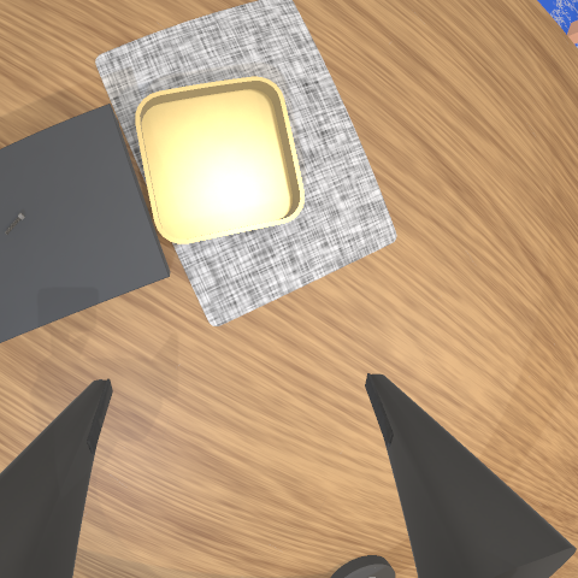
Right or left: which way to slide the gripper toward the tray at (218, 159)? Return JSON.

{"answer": "left"}

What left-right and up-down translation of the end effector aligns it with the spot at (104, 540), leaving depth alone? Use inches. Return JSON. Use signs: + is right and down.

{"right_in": -6.0, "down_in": 13.8}

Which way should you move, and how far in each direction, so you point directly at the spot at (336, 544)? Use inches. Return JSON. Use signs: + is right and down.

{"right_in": 4.3, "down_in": 16.0}

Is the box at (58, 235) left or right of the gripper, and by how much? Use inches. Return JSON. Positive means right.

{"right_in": -5.2}

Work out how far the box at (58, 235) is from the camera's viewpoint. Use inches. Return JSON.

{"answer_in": 11.7}

